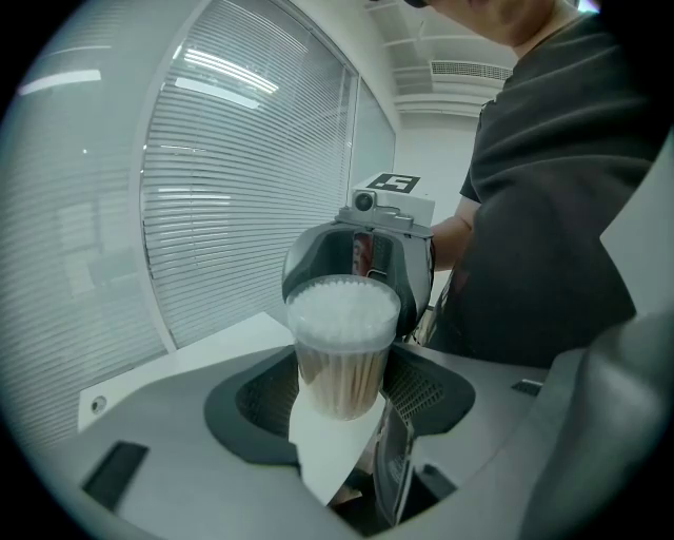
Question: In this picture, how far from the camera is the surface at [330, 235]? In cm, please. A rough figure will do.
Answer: Approximately 14 cm.

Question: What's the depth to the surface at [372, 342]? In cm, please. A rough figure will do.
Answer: Close to 6 cm.

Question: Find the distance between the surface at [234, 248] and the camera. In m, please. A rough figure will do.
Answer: Depth: 0.52 m.

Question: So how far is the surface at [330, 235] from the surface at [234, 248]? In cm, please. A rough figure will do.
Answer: I get 53 cm.

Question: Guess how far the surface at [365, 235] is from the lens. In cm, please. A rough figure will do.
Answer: Depth: 15 cm.

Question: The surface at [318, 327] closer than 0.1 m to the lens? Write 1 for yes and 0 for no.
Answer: 1

